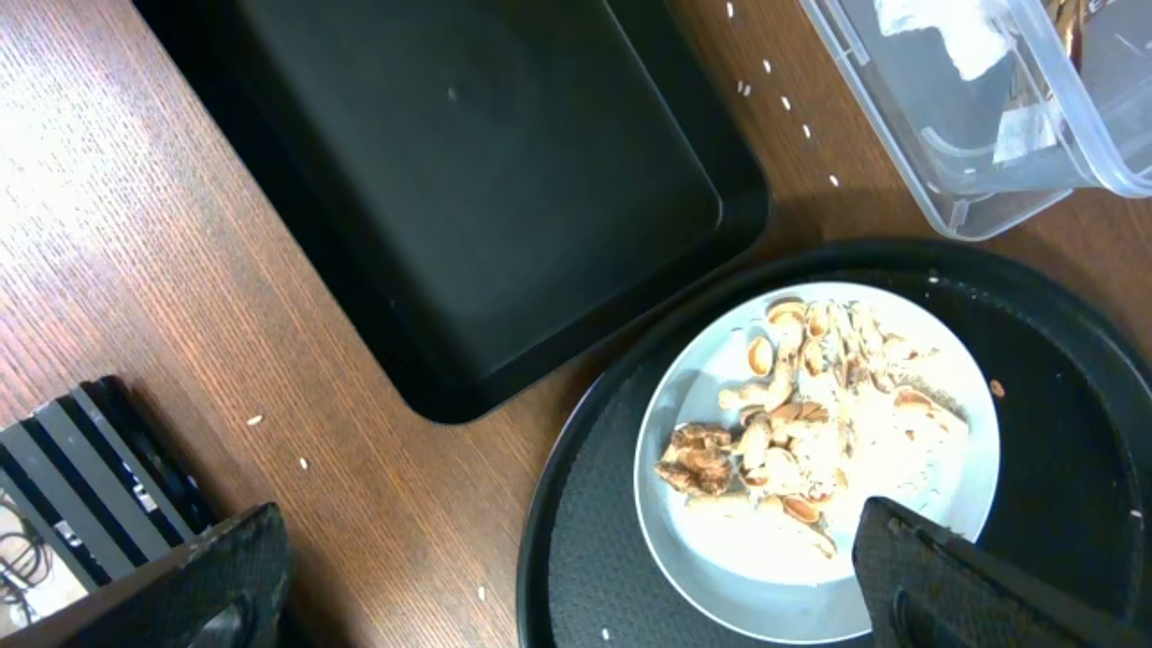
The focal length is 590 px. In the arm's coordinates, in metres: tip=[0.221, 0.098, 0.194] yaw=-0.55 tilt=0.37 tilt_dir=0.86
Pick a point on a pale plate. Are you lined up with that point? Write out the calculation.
Pale plate: pixel (785, 600)
Going straight down, the gripper lands at: (552, 360)
Gap right in the image ≈ 0.126 m
Gap up in the image ≈ -0.133 m
Image right, in the arm's axes = (cos(yaw), sin(yaw)) = (cos(-0.55), sin(-0.55)) = (0.853, -0.523)
Image up, in the arm's axes = (-sin(yaw), cos(yaw)) = (0.523, 0.853)
Move = gap right × image right + gap up × image up = 0.126 × (0.853, -0.523) + (-0.133) × (0.523, 0.853) = (0.038, -0.179) m
Goal = tip + move = (0.221, 0.098) + (0.038, -0.179) = (0.259, -0.081) m
Distance to move = √(0.038² + (-0.179)²) = 0.183 m
Lined up (within 0.02 m)? 0.183 ≥ 0.02, so no
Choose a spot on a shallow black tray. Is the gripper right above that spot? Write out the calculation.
Shallow black tray: pixel (1066, 530)
Going straight down, the gripper lands at: (552, 360)
Gap right in the image ≈ 0.285 m
Gap up in the image ≈ -0.098 m
Image right, in the arm's axes = (cos(yaw), sin(yaw)) = (cos(-0.55), sin(-0.55)) = (0.853, -0.523)
Image up, in the arm's axes = (-sin(yaw), cos(yaw)) = (0.523, 0.853)
Move = gap right × image right + gap up × image up = 0.285 × (0.853, -0.523) + (-0.098) × (0.523, 0.853) = (0.192, -0.233) m
Goal = tip + move = (0.221, 0.098) + (0.192, -0.233) = (0.413, -0.135) m
Distance to move = √(0.192² + (-0.233)²) = 0.302 m
Lined up (within 0.02 m)? 0.302 ≥ 0.02, so no
